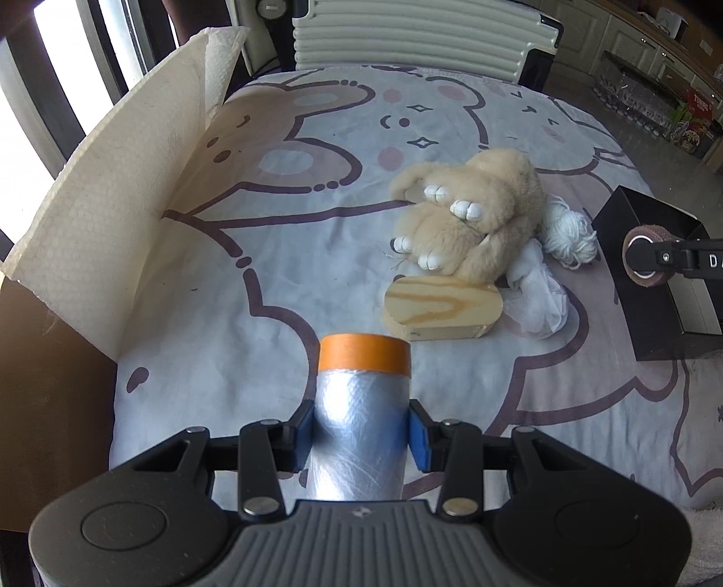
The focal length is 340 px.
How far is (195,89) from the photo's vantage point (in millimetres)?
302

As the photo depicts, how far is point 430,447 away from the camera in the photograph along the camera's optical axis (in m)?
0.10

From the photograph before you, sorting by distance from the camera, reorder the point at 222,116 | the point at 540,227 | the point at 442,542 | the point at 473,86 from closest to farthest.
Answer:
the point at 442,542, the point at 540,227, the point at 222,116, the point at 473,86

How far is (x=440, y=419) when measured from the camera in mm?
232

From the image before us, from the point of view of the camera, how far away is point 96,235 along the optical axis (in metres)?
0.20

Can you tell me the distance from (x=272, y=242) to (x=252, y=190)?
0.09m

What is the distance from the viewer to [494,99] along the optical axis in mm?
440

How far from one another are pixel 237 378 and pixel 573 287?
31.4cm

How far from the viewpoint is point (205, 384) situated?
0.24 m

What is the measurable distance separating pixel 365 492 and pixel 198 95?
0.47 meters

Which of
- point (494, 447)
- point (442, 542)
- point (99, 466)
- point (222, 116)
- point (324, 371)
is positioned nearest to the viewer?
point (442, 542)

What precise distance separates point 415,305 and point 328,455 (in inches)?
5.77

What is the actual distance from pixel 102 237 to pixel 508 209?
32.7cm

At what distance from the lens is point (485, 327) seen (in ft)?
0.79

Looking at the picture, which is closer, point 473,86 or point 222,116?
point 222,116

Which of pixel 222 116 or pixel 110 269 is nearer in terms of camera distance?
pixel 110 269

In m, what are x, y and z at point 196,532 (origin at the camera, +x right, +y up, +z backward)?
(-0.031, -0.038, -0.049)

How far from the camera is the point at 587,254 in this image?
266 millimetres

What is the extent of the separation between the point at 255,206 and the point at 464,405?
0.893ft

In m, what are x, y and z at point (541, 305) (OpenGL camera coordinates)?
(0.142, 0.019, -0.238)

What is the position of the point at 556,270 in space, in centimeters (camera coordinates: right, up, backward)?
(19.3, 5.8, -29.1)

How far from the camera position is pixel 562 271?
0.29 metres

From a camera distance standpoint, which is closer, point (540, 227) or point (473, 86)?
point (540, 227)
